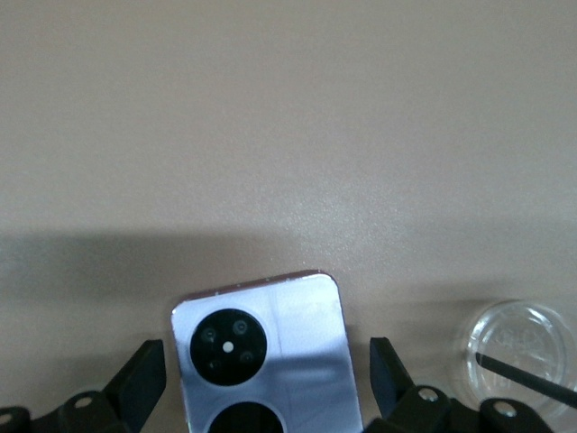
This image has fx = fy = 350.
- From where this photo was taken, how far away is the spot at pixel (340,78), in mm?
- 179 mm
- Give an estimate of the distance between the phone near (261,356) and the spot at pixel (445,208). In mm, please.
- 117 mm
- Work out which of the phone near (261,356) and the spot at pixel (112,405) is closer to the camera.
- the spot at pixel (112,405)
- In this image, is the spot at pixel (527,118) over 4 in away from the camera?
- yes
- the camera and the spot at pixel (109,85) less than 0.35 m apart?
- yes
